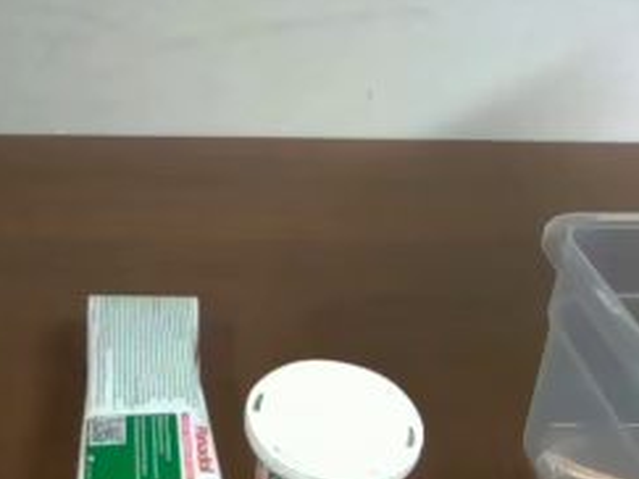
What's the depth of pixel (490, 135) in this frame? In mm, please. Reply in plain English.
Answer: 661 mm.
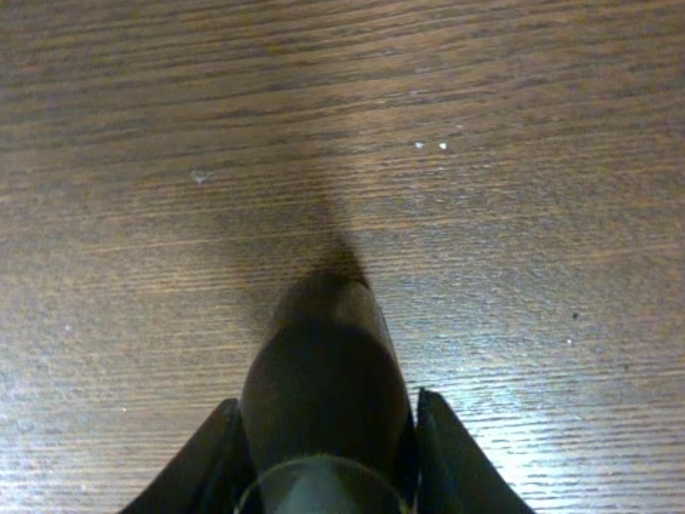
What's the depth of pixel (615, 350) in this frame? In mm, please. Reply in plain English.
Answer: 148 mm.
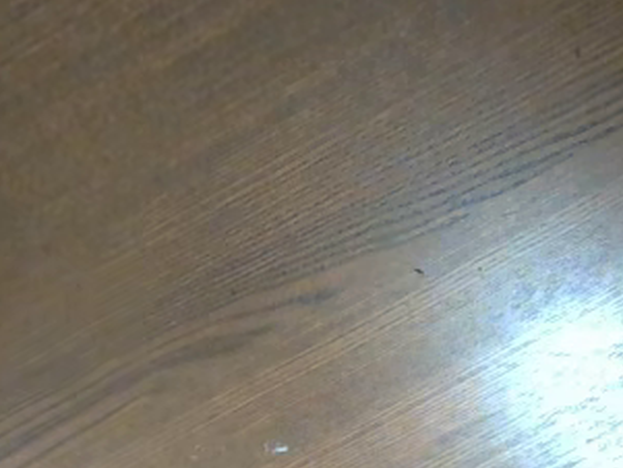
What's the depth of pixel (450, 336) in this frame? In mm, please. Reply in plain English.
Answer: 345 mm.
